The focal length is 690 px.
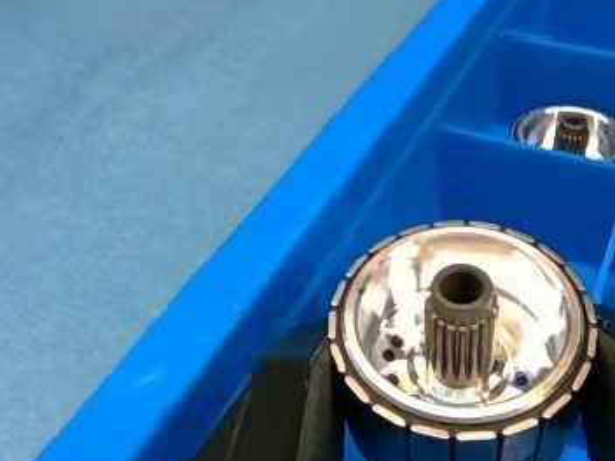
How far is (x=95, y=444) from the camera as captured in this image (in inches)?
3.88

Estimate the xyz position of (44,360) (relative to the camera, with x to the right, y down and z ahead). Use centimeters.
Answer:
(-7.3, 3.7, 20.3)

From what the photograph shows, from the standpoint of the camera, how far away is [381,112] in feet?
0.499

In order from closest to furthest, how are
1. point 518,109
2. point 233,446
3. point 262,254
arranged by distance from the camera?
point 233,446 < point 262,254 < point 518,109

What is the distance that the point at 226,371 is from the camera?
110 millimetres

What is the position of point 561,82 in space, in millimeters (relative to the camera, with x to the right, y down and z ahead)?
(78, -46, 204)

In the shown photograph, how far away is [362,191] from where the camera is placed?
0.143 meters

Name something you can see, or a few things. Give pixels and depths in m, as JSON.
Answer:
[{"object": "metal roller", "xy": [463, 357], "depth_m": 0.087}]

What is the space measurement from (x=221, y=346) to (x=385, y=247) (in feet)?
0.097

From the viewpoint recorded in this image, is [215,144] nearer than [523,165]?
No

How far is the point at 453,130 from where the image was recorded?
0.576 feet

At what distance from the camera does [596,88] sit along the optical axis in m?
0.200

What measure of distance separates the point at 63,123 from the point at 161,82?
0.045m

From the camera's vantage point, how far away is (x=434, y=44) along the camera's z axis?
0.176 m

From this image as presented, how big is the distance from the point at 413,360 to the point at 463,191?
101 millimetres

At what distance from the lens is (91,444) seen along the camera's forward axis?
0.099m

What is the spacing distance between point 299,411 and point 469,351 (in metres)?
0.024

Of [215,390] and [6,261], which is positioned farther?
[6,261]
